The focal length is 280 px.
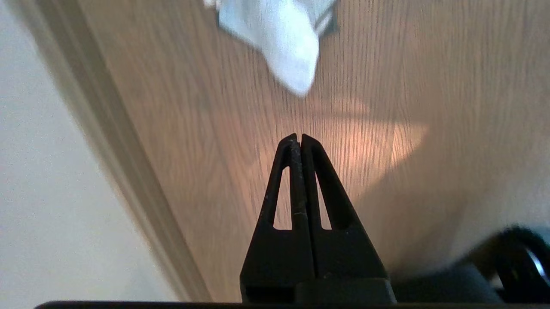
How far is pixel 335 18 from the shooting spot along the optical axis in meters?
0.310

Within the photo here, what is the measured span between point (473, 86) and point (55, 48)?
0.478 meters

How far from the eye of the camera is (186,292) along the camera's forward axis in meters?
0.557

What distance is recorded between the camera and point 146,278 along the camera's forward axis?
449 mm

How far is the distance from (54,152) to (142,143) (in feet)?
0.426

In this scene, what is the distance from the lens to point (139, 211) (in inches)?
16.38

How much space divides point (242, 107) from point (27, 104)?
8.78 inches

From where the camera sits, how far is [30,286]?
26.2cm

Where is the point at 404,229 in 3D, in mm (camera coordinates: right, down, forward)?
(230, 123, 492)

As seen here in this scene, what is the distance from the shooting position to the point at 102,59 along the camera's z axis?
13.61 inches

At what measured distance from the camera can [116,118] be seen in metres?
0.370

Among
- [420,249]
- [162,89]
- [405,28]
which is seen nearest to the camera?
[405,28]

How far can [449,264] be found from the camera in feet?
1.754

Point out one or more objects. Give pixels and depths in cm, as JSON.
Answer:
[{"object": "cloth", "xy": [279, 39], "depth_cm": 26.6}]

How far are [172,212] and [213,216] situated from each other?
0.073m

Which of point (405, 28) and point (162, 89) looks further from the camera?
point (162, 89)

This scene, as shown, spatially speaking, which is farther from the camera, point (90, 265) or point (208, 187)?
point (208, 187)

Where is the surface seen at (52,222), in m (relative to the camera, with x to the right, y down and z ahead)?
(-0.227, 0.065, 0.286)
